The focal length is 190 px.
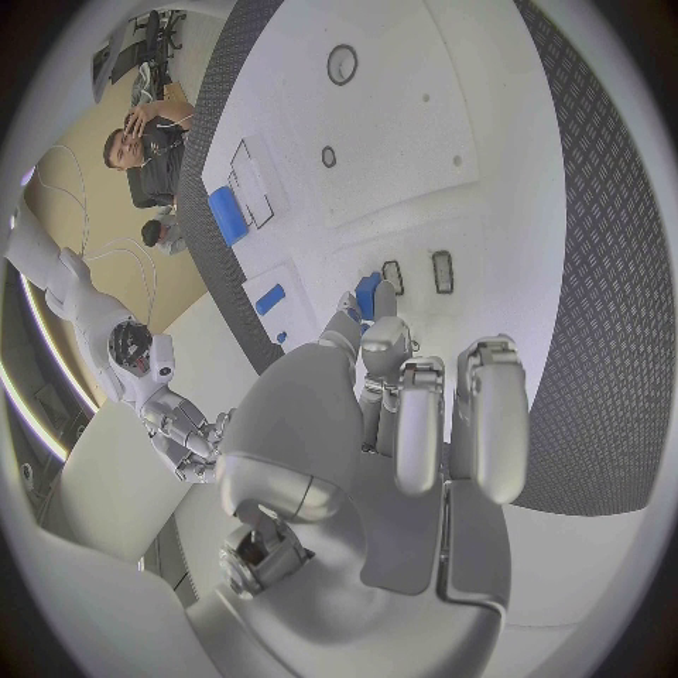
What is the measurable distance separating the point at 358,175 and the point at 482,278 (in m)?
0.093

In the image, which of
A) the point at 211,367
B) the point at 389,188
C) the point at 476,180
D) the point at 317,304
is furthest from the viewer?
the point at 211,367

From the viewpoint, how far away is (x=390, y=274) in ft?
0.430

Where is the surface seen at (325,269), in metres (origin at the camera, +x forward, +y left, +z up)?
(0.172, 0.016, 0.054)

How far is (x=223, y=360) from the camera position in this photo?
1.332m

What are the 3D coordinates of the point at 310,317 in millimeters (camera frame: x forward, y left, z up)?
(220, 38, 23)

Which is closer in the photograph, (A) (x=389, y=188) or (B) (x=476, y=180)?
(B) (x=476, y=180)

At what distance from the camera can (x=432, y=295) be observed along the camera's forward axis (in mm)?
121

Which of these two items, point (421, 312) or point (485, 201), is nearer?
point (485, 201)

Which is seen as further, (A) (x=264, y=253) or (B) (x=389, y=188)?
(A) (x=264, y=253)

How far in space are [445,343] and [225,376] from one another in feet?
5.187

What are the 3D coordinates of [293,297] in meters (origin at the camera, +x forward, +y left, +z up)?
(0.213, 0.056, 0.041)

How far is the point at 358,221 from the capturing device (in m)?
0.128

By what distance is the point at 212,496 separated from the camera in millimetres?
907

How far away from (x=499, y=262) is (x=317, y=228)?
138 mm

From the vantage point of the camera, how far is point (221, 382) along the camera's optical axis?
1314mm

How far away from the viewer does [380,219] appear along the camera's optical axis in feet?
0.386

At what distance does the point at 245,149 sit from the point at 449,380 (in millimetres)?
248

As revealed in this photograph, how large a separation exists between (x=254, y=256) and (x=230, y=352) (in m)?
1.375

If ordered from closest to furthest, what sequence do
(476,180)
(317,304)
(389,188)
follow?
(476,180) → (389,188) → (317,304)

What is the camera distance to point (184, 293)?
45.99 inches

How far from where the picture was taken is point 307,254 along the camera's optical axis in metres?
0.178

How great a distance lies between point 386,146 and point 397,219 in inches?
1.49
